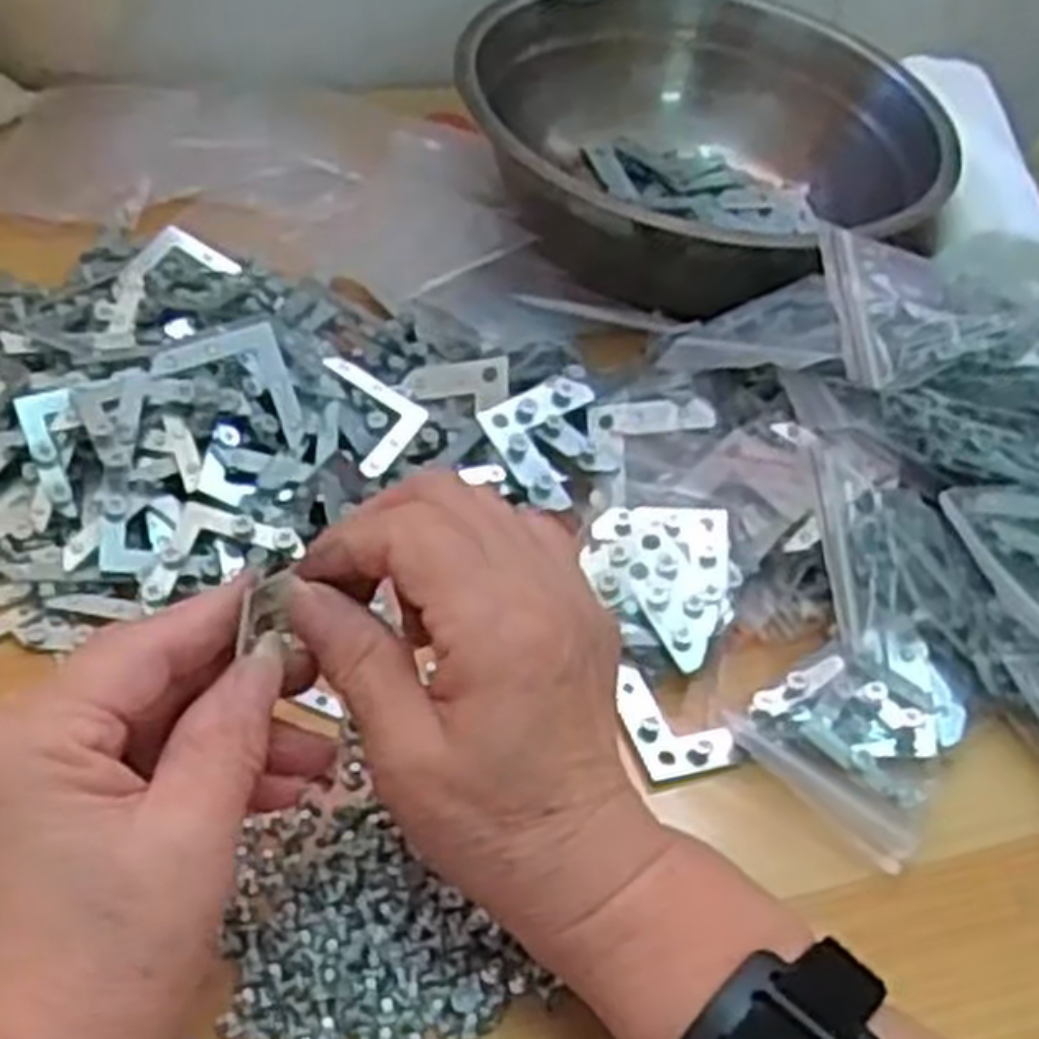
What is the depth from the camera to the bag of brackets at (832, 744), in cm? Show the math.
Edges: (751, 698), (920, 842)
Physical size across the view ≈ 6.8 cm
Size in the image = √((920 − 751)² + (842 − 698)²) = 222 px
Focal length ≈ 1300 px
Distance = focal length × physical size ÷ size in the image = 1300 × 6.8 ÷ 222 = 39.8 cm
